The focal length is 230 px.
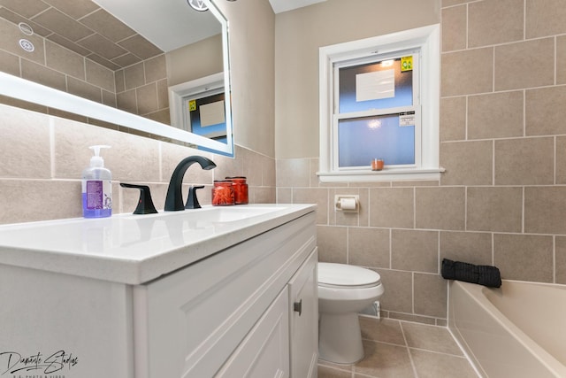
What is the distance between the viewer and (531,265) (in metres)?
1.38

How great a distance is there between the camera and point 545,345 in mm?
1196

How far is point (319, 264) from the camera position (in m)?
1.58

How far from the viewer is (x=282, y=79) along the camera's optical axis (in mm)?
1893

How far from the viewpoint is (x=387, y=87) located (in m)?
1.73

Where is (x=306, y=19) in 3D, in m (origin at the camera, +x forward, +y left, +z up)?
(1.81, -0.18, 1.32)

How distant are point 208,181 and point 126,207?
42 centimetres

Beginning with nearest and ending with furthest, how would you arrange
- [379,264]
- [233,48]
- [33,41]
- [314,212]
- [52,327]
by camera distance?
1. [52,327]
2. [33,41]
3. [314,212]
4. [233,48]
5. [379,264]

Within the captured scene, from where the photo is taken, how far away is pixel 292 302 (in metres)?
0.69

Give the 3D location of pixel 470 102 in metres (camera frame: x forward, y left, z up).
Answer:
(1.47, -1.19, 0.55)

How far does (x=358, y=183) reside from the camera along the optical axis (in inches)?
66.7

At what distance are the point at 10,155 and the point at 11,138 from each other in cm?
4

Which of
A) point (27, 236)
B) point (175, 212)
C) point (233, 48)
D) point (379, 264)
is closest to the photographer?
point (27, 236)

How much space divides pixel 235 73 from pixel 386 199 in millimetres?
1283

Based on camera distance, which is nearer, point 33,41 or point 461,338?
point 33,41

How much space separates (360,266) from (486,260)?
76cm

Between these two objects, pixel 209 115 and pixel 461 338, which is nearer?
pixel 209 115

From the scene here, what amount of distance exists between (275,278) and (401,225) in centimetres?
133

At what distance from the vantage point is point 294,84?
186 cm

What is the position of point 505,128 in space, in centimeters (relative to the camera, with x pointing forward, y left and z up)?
(142, -136, 37)

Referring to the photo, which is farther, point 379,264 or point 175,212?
point 379,264

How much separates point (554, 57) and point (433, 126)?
2.23ft

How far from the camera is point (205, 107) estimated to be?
110cm
